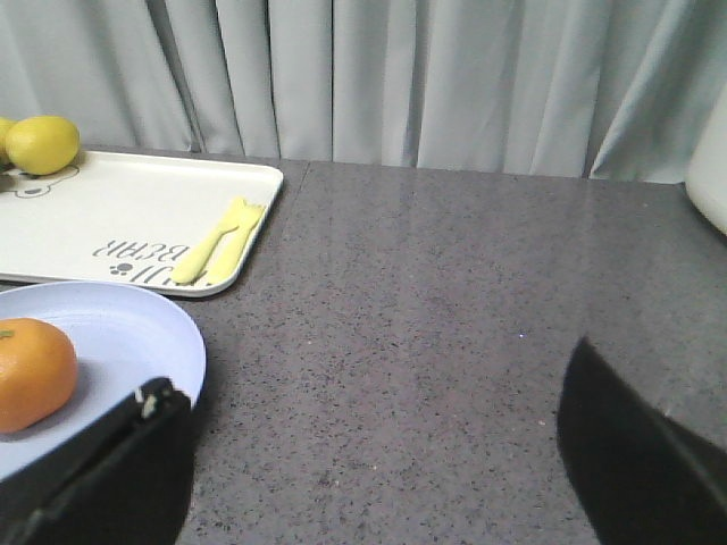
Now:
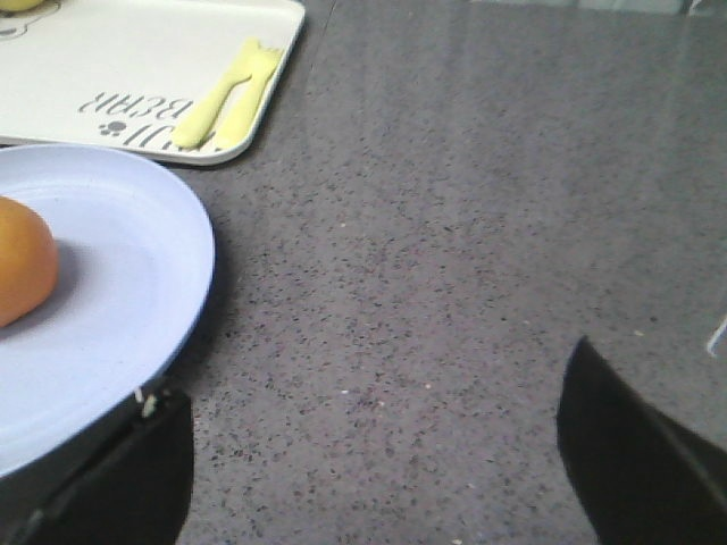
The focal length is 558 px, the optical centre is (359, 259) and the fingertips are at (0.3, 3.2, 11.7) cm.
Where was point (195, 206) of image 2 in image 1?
[190, 325]
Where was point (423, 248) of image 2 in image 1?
[373, 359]
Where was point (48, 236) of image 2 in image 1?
[73, 352]
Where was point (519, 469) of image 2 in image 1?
[446, 529]
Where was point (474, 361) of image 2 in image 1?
[412, 447]
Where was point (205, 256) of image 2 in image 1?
[197, 365]
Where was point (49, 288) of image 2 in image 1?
[68, 396]
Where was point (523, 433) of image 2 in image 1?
[449, 501]
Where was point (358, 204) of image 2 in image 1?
[322, 326]
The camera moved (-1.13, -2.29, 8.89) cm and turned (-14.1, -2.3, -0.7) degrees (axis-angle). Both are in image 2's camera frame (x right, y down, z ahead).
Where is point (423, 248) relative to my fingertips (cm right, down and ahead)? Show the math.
Match in image 1: (373, 359)
Lens distortion: small
With the camera's turn undone = (373, 359) rotated by (14.1, 2.3, 0.7) degrees = (395, 221)
Parallax in x = 395 - 423 = -28 px
Pixels from centre = 395 - 359 = 36 px
Depth = (focal length * move right - pixels from centre * move ahead) / parallax = (558 * (-1.13) - 36 * 8.89) / (-28) = (-630.54 - 320.04) / (-28) = -950.58 / (-28) = 33.9 cm
Right of the camera = (x - centre x) * depth / focal length = (423 - 359) * 33.9 / 558 = 3.9 cm
Down from the camera = (y - centre y) * depth / focal length = (248 - 259) * 33.9 / 558 = -0.7 cm
Offset = (right, down, depth) - fingertips = (3.9, -0.7, 33.9) - (0.3, 3.2, 11.7) = (3.6, -3.9, 22.2) cm
Between the fingers? no
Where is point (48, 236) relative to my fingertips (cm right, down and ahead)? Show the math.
Match in image 1: (73, 352)
Lens distortion: small
With the camera's turn undone = (73, 352) rotated by (14.1, 2.3, 0.7) degrees = (103, 210)
Parallax in x = 103 - 48 = 55 px
Pixels from centre = 103 - 359 = -256 px
Depth = (focal length * move right - pixels from centre * move ahead) / parallax = (558 * (-1.13) - (-256) * 8.89) / 55 = (-630.54 - (-2275.84)) / 55 = 1645.3 / 55 = 29.9 cm
Right of the camera = (x - centre x) * depth / focal length = (48 - 359) * 29.9 / 558 = -16.7 cm
Down from the camera = (y - centre y) * depth / focal length = (236 - 259) * 29.9 / 558 = -1.2 cm
Offset = (right, down, depth) - fingertips = (-16.7, -1.2, 29.9) - (0.3, 3.2, 11.7) = (-17.0, -4.4, 18.2) cm
Between the fingers? no
